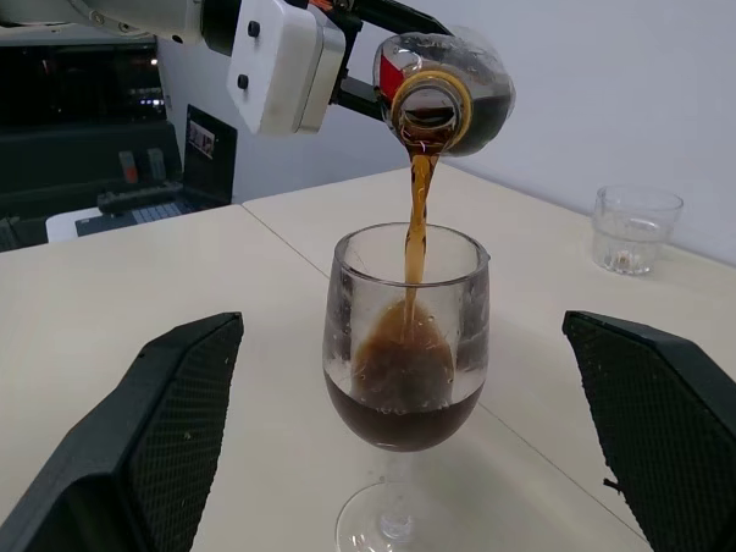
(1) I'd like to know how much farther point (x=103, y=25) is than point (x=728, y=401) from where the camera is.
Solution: 6.3 inches farther.
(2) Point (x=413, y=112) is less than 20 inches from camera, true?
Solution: Yes
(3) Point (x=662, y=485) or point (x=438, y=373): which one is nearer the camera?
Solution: Pretty sure it's point (x=662, y=485).
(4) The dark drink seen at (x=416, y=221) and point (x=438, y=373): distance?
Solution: The distance is about 2.4 inches.
